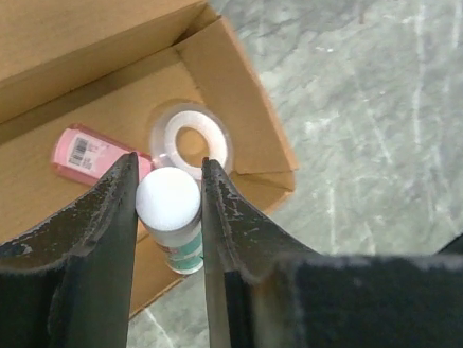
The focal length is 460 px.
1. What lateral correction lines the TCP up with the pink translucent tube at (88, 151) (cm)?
For the pink translucent tube at (88, 151): 4.5cm to the left.
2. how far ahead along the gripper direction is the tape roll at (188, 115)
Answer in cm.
I'd say 8.1cm.
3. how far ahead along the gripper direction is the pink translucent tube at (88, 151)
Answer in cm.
Approx. 4.6cm.
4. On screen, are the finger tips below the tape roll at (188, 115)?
Yes.
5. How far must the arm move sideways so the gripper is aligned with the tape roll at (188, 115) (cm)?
About 0.3cm to the right.
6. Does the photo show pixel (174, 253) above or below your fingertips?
Pixel (174, 253) appears below the fingertips in the photo.
